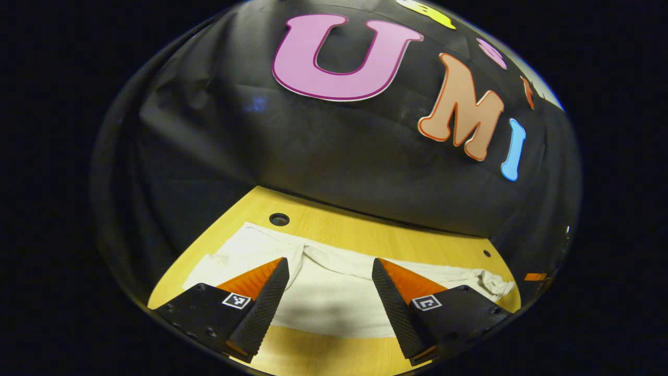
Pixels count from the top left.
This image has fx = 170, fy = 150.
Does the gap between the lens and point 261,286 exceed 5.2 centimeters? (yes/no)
Yes.
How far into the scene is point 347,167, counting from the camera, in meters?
About 0.299 meters.
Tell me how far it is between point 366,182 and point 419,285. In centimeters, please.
About 24.3 centimeters.
